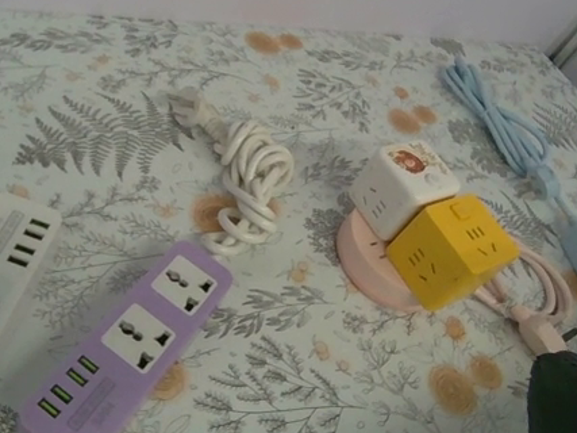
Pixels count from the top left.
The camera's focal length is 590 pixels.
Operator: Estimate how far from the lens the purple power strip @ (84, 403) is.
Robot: It's about 317 millimeters away.
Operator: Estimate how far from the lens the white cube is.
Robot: It's about 439 millimeters away.
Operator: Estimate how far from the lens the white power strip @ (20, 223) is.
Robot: It's about 377 millimeters away.
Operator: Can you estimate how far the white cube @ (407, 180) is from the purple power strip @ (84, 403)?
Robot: My estimate is 271 millimeters.
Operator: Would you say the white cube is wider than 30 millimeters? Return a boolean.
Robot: true
